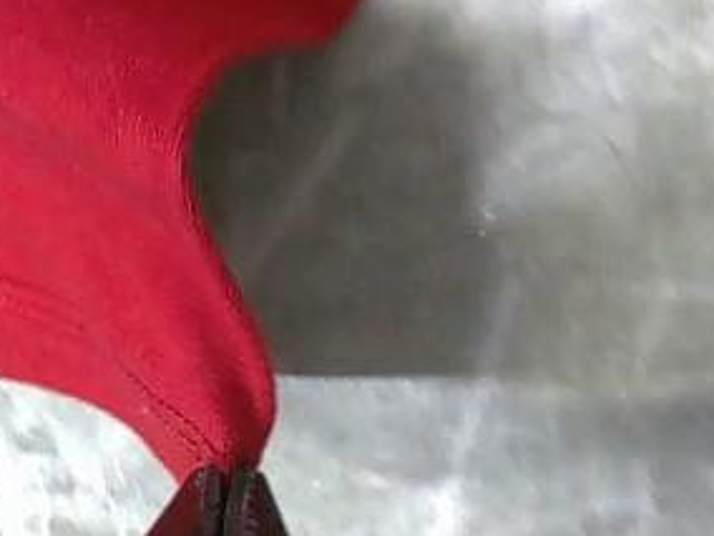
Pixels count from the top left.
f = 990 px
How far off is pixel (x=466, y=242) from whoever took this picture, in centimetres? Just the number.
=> 17.6
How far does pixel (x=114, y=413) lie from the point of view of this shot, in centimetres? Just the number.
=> 21.1
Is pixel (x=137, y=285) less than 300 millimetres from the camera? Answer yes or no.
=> Yes
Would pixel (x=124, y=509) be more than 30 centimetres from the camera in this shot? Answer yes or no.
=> No
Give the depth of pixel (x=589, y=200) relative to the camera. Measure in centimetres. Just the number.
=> 16.6
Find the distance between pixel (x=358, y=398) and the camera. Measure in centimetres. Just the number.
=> 19.2
